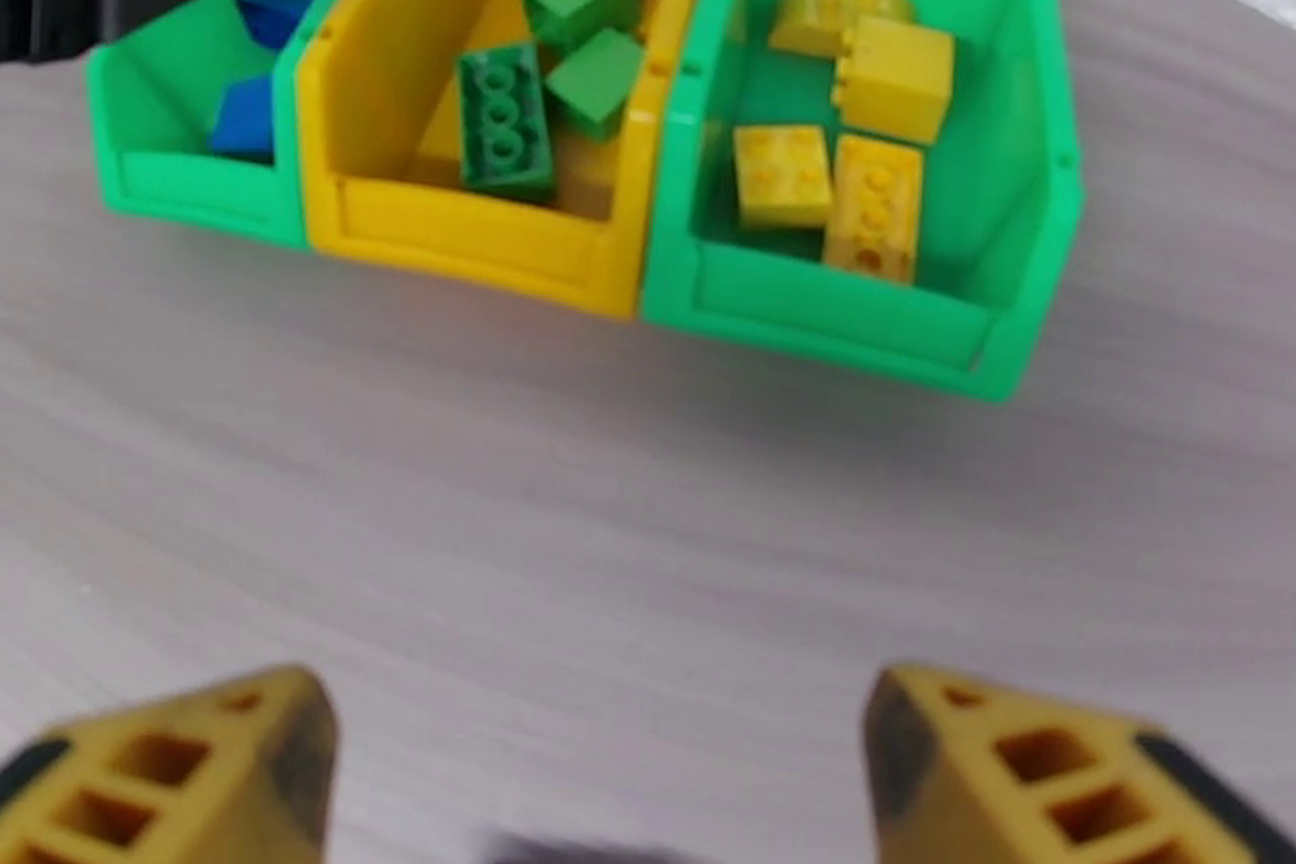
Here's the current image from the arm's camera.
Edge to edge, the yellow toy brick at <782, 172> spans 1.2 inches.
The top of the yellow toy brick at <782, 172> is 1.0 inches above the table.
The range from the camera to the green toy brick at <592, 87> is 11.7 inches.
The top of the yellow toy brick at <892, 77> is 1.4 inches above the table.
